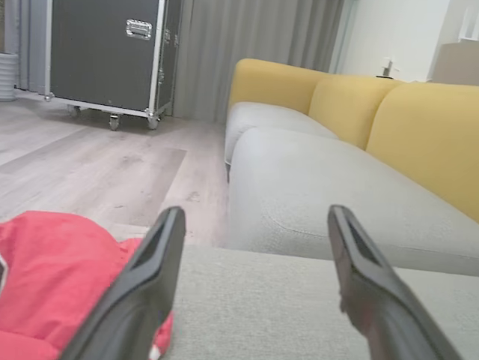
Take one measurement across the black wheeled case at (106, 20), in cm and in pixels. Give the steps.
Real size: about 73.8 cm
Edges: (49, 15), (168, 27)
Size in pixels = sqrt((168 - 49)^2 + (27 - 15)^2) = 120 px
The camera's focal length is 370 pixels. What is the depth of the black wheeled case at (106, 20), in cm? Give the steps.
Depth = focal length * real size / size in pixels = 370 * 73.8 / 120 = 227.6 cm
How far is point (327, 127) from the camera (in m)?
2.250
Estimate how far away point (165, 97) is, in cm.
295.3
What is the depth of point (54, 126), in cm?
232.5
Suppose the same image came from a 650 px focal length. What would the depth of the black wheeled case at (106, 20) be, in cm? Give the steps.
Depth = focal length * real size / size in pixels = 650 * 73.8 / 120 = 399.8 cm
